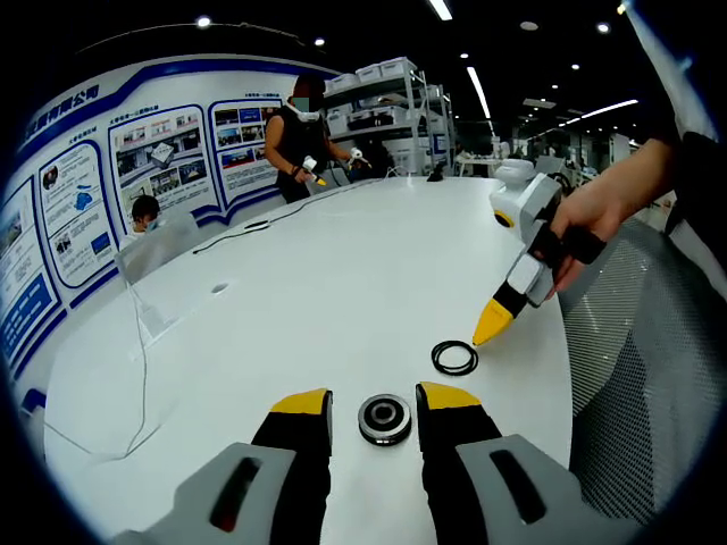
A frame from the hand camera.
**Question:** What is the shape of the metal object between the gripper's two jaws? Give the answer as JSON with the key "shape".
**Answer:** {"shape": "round"}

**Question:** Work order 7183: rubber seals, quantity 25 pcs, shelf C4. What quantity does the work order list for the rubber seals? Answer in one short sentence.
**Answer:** The work order lists 25 pcs.

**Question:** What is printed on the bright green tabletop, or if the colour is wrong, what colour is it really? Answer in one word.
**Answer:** White

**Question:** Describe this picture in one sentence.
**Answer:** A gripper's yellow-tipped jaws are on either side of a small round metal part on a long white table, while a hand at the right holds another yellow-tipped tool and other people are in the background.

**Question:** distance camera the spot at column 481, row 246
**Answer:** roughly 45.8 cm

